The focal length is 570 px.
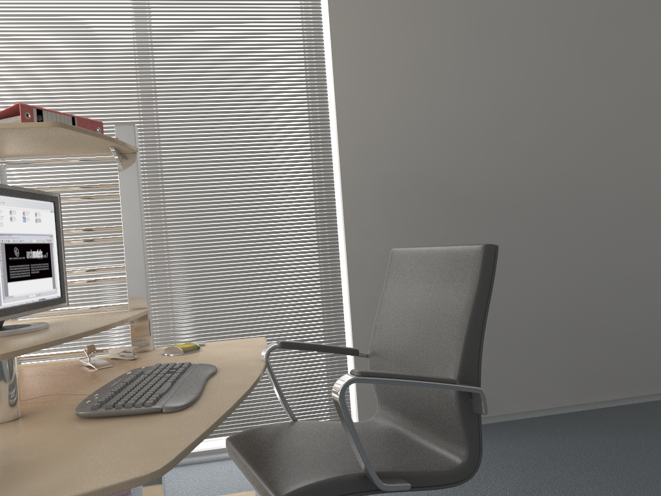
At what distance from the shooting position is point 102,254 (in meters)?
2.95

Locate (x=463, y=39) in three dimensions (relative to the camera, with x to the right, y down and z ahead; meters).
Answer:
(0.75, -1.18, 3.23)

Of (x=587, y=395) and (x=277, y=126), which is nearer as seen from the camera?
(x=277, y=126)

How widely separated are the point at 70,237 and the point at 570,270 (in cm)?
277

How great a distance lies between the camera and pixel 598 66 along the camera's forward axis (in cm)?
338

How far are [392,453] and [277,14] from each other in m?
2.46

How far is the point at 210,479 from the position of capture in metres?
2.72

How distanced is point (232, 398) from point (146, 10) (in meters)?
2.41

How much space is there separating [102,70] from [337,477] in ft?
8.17

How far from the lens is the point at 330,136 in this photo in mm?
3170

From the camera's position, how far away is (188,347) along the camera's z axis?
2.00 m

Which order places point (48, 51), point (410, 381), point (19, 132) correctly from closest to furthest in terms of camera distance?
1. point (410, 381)
2. point (19, 132)
3. point (48, 51)

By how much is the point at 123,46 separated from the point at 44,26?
394 millimetres

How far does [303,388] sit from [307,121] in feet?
4.79

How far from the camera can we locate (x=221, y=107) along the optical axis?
3.06m

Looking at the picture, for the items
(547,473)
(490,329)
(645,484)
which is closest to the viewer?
(645,484)

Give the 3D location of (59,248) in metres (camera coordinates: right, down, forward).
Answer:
(-0.87, 0.00, 1.85)

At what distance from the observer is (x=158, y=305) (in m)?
3.00

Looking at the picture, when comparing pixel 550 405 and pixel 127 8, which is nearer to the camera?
pixel 127 8

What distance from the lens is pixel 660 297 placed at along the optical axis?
3452mm

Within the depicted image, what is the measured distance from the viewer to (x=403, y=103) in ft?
10.4

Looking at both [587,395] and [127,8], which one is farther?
[587,395]

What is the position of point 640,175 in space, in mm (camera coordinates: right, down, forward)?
(1855, -435, 3430)
